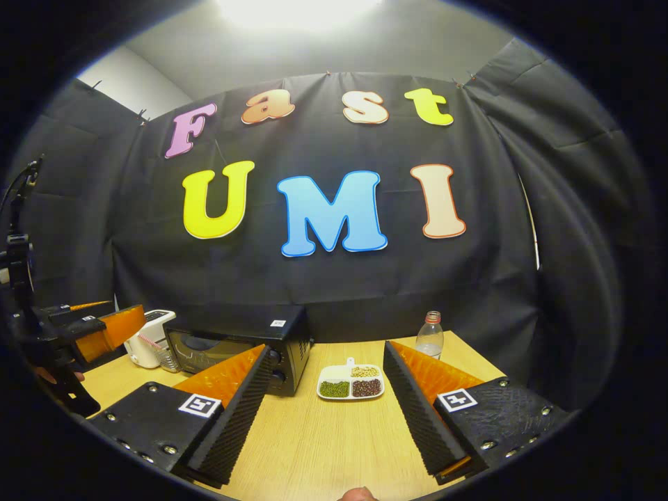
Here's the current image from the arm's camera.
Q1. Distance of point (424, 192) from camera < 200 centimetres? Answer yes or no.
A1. Yes.

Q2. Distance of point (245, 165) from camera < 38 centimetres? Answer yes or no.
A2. No.

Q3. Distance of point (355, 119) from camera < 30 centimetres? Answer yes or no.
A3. No.

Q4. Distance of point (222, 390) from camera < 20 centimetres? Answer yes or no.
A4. Yes.

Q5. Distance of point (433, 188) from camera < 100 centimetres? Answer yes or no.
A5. Yes.

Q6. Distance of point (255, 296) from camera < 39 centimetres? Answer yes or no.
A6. No.

